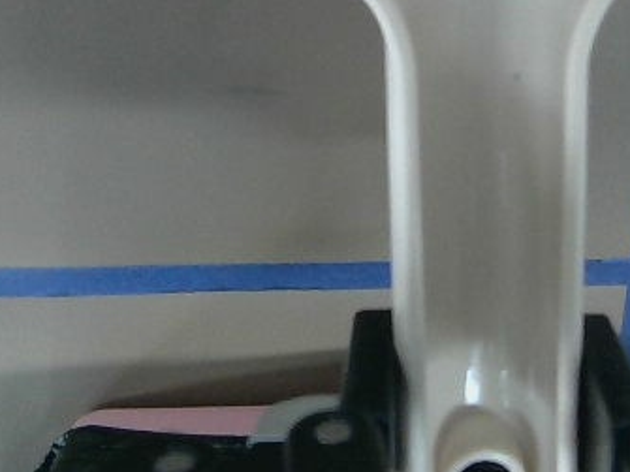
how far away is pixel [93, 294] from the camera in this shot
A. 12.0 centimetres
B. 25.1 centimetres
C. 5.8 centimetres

B.

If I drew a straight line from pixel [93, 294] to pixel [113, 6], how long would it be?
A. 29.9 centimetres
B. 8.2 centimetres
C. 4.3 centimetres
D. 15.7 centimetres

B.

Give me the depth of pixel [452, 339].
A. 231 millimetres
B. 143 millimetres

B.

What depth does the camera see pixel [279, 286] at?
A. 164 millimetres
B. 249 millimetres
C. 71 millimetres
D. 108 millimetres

B.

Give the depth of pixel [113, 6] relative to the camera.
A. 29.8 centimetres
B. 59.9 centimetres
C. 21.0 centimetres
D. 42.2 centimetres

C.

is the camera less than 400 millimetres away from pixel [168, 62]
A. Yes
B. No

A.

